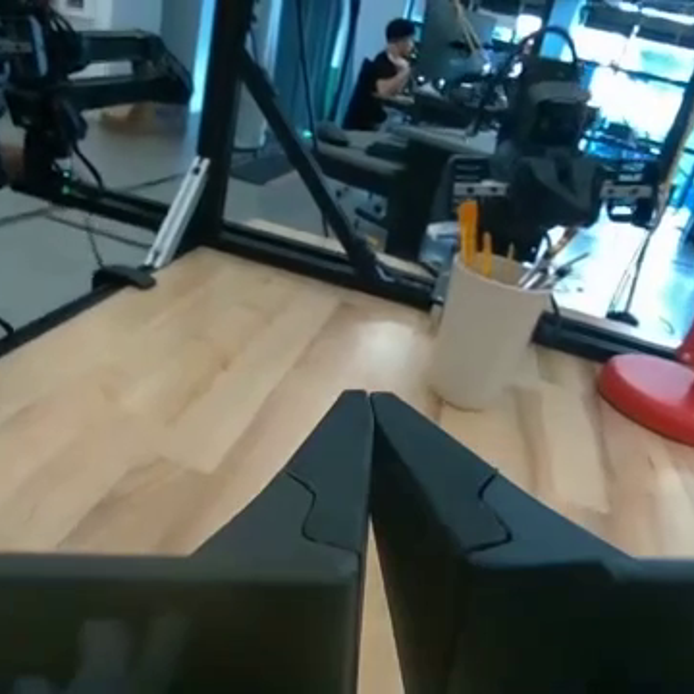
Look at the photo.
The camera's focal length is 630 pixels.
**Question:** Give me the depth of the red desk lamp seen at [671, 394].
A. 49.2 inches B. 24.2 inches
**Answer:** B

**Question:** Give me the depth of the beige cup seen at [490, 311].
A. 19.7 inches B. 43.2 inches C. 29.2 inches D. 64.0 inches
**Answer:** A

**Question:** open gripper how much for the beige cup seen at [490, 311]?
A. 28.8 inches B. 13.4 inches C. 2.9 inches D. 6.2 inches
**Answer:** C

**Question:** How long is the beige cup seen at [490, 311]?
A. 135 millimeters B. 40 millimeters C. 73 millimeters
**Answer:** A

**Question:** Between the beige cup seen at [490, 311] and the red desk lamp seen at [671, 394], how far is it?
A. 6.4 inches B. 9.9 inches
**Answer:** B

